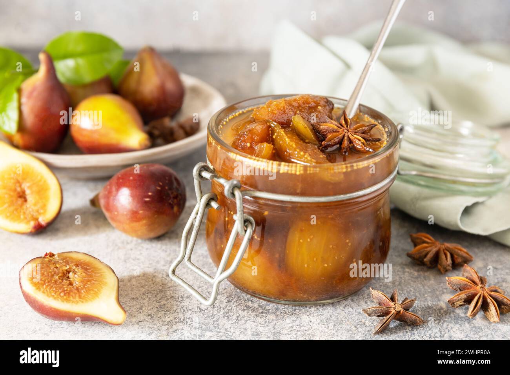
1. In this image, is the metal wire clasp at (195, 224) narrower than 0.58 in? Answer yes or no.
no
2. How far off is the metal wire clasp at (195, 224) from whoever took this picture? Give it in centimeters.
approximately 40.5 cm
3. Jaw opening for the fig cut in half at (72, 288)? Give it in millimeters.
approximately 35 mm
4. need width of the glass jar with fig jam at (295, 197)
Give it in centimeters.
approximately 10.0 cm
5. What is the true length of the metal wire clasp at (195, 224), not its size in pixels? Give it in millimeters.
approximately 62 mm
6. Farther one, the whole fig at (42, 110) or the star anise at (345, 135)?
the whole fig
